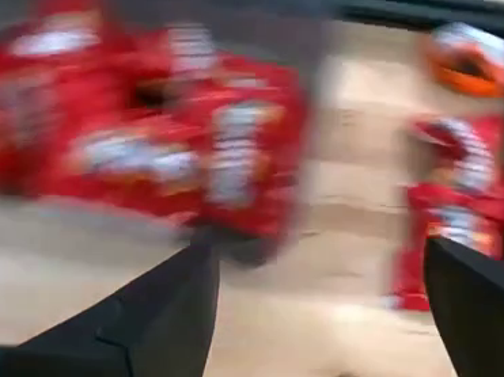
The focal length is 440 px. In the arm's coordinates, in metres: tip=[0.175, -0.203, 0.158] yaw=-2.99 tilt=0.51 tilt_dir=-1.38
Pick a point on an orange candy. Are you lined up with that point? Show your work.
Orange candy: pixel (474, 59)
Where the gripper would land: (308, 249)
Gap right in the picture ≈ 0.105 m
Gap up in the picture ≈ 0.118 m
Picture right, in the arm's axes = (cos(yaw), sin(yaw)) = (cos(-2.99), sin(-2.99)) = (-0.989, -0.151)
Picture up, in the arm's axes = (-sin(yaw), cos(yaw)) = (0.151, -0.989)
Move = gap right × picture right + gap up × picture up = 0.105 × (-0.989, -0.151) + 0.118 × (0.151, -0.989) = (-0.086, -0.133) m
New position = tip + move = (0.175, -0.203) + (-0.086, -0.133) = (0.089, -0.336) m
Length of the move = √((-0.086)² + (-0.133)²) = 0.158 m
Lined up (within 0.02 m)? 0.158 ≥ 0.02, so no
